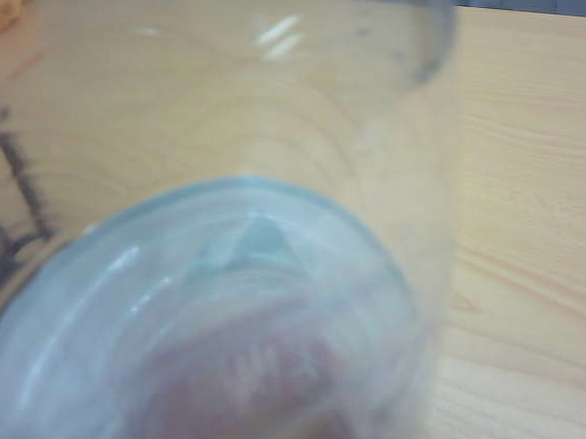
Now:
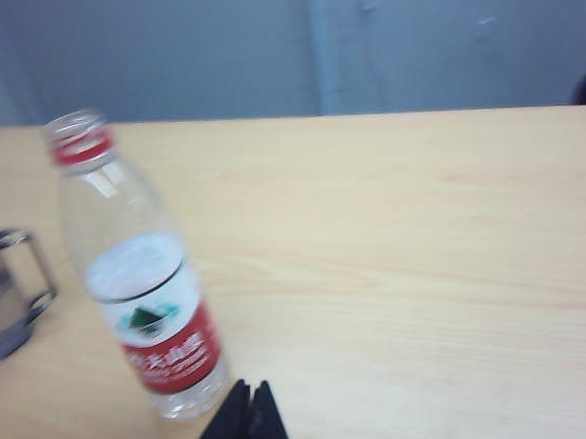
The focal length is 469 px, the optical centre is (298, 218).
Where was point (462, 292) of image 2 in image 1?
out of view
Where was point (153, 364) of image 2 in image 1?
out of view
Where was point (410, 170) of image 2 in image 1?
out of view
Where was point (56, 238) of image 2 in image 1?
[88, 133]
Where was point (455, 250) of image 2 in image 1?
out of view
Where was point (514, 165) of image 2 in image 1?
out of view
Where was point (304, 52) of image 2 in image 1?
out of view
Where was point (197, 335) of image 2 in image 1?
out of view
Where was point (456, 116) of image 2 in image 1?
out of view
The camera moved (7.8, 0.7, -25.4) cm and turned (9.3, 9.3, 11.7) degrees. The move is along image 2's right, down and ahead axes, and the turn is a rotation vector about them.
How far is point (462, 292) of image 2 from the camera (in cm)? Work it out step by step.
In image 1: out of view, so can't triangulate
Depth by eye ≈ 40.9 cm
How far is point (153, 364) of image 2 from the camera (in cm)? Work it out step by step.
In image 1: out of view, so can't triangulate
Depth by eye ≈ 30.9 cm
